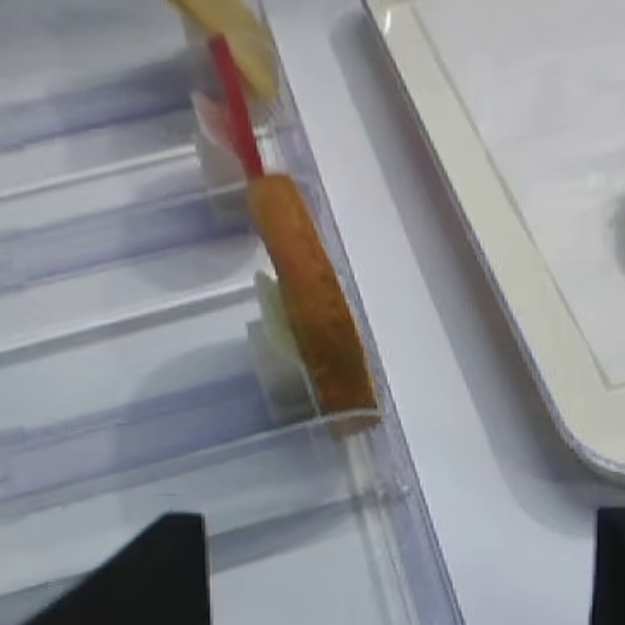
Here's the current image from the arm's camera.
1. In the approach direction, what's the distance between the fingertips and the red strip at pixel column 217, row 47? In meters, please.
0.291 m
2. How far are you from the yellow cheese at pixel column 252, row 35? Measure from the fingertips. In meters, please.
0.392 m
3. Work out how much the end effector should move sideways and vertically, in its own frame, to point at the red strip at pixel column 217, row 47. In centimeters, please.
7.4 cm to the left, 6.8 cm up
